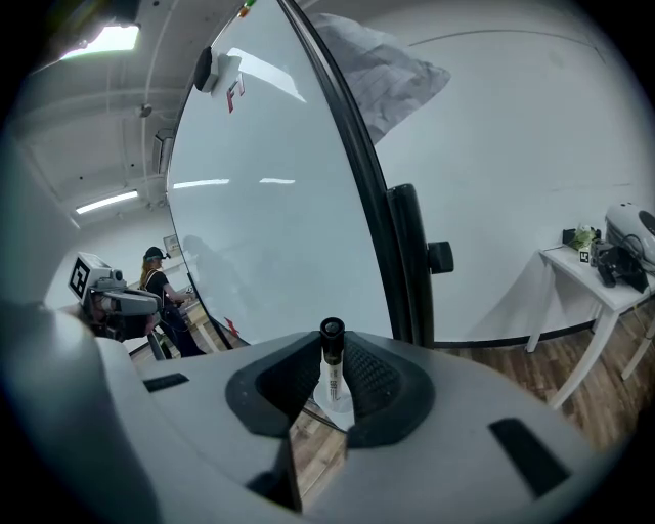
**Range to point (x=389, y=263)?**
123 mm

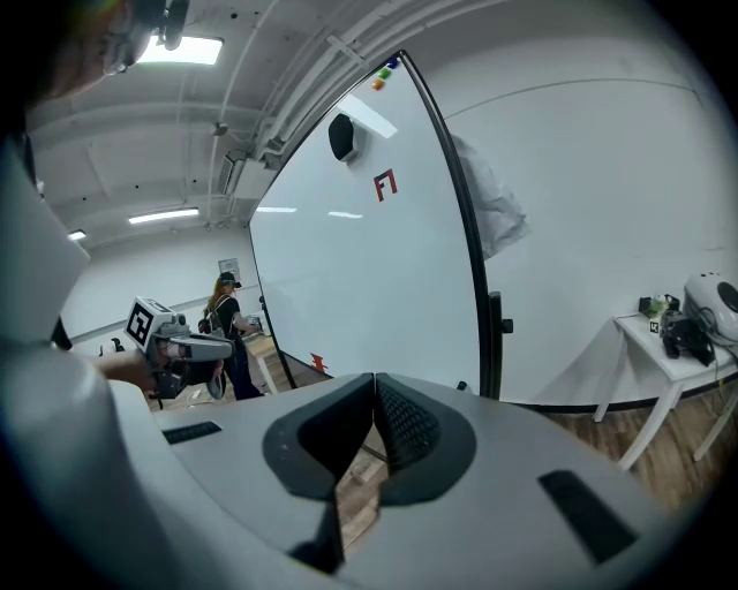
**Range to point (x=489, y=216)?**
251 mm

